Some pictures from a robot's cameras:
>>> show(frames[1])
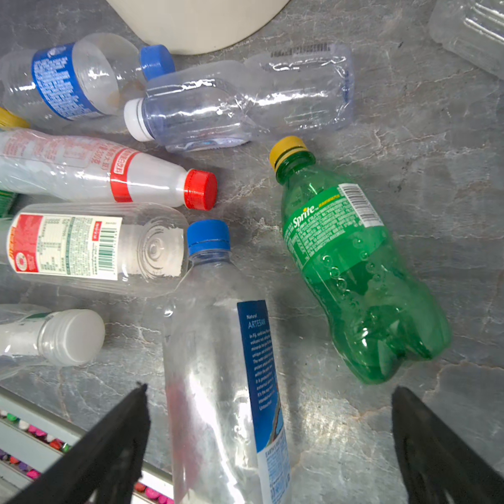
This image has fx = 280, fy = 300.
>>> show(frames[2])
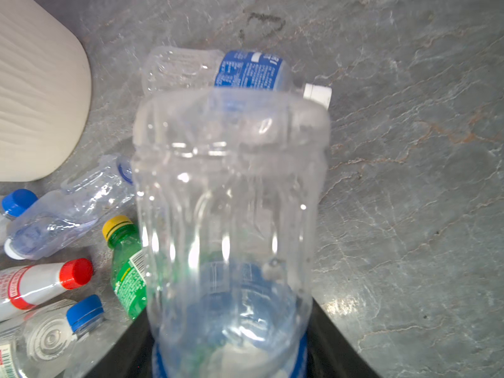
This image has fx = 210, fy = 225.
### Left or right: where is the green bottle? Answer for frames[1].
right

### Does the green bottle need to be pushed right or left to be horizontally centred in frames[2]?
right

